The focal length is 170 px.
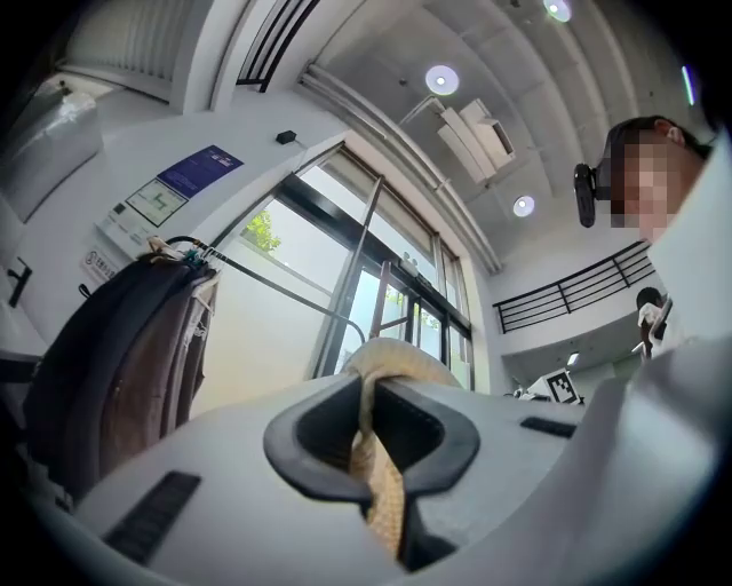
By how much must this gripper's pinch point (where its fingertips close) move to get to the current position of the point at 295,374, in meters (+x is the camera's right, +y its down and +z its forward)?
(-0.441, 0.471, 0.864)

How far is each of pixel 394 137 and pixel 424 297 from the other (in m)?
2.774

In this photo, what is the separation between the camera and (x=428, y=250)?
342.4 cm

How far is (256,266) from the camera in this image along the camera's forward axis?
41.84 inches

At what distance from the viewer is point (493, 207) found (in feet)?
12.951

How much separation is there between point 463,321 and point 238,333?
3146 mm

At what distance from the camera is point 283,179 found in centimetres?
129.3

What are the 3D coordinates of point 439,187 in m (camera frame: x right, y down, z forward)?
(1.482, -2.066, 2.966)

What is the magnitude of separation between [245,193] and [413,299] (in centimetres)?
190.7

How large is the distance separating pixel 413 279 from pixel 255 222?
1754 mm

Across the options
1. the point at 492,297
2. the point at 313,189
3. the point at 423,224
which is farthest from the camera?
the point at 492,297

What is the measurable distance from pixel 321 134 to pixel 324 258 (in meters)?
1.531

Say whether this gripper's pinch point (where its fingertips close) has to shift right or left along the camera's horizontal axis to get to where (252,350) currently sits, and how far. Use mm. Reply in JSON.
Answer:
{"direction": "left", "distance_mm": 662}

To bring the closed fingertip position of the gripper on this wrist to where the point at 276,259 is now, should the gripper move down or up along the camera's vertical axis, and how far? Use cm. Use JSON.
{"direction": "up", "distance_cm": 28.8}

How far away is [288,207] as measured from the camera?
1407 millimetres

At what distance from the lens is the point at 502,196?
3.626m

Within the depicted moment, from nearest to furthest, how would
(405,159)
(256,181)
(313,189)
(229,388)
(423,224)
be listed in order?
(229,388) < (256,181) < (313,189) < (405,159) < (423,224)

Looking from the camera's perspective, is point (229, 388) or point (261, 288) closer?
point (229, 388)

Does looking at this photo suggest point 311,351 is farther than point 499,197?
No

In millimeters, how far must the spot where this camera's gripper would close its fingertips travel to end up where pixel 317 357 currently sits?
1095

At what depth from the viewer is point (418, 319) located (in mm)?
1933

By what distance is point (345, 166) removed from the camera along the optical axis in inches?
101.59

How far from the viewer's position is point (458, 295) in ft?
11.324

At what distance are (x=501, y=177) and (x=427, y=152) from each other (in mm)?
2203

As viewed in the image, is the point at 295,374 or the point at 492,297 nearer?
the point at 295,374

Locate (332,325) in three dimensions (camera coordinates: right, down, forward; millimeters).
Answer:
(-229, 241, 1178)

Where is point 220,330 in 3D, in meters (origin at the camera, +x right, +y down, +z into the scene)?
(-0.811, 0.220, 0.789)
